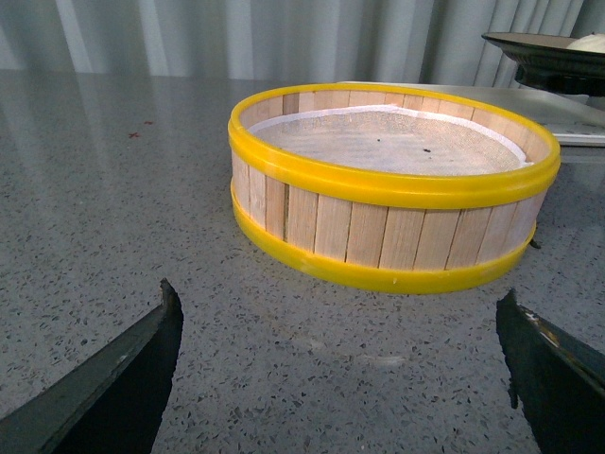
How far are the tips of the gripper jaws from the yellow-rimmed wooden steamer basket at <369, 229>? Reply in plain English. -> The yellow-rimmed wooden steamer basket at <369, 229> is 0.090 meters away.
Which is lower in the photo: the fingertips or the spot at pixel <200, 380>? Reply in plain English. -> The spot at pixel <200, 380> is lower in the photo.
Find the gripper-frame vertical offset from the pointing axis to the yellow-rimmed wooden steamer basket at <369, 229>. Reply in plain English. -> The gripper's vertical error to the yellow-rimmed wooden steamer basket at <369, 229>, expressed in its own frame, is 0.022 meters down.
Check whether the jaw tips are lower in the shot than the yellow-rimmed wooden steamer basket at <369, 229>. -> Yes.
